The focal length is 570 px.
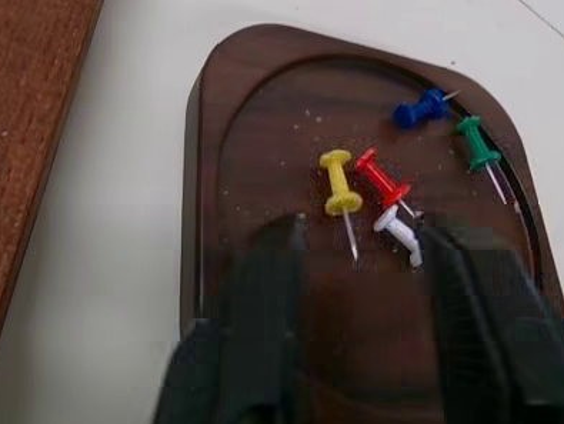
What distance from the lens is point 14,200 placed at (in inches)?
3.42

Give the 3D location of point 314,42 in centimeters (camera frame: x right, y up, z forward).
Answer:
(0.8, 4.2, 13.7)

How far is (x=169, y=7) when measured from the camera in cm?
13.2

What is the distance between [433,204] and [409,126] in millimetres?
22

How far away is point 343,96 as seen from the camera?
140 mm

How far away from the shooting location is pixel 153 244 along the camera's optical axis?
0.356 ft

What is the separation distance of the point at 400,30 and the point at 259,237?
104 mm

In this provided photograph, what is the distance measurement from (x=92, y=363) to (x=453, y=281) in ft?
0.20

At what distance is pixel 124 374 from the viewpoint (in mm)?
96

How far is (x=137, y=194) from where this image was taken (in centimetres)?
11.1

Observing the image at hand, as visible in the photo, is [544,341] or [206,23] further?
[206,23]

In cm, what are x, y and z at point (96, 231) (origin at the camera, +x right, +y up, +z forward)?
(-3.4, -0.4, 10.4)

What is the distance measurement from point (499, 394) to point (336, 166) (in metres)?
0.07

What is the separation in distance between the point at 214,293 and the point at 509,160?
9.7cm

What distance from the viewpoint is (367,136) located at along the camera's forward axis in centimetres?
14.0

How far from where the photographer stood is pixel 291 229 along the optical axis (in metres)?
0.10

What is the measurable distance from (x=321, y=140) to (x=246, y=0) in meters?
0.04

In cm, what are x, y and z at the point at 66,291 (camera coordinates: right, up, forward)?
(-3.7, -1.4, 9.7)

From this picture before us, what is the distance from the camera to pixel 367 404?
3.93 inches

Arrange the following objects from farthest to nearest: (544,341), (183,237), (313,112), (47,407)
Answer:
(313,112) > (183,237) > (47,407) > (544,341)

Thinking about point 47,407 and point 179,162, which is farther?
point 179,162

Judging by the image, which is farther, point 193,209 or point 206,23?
point 206,23

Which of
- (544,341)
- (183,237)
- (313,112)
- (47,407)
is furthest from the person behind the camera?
(313,112)
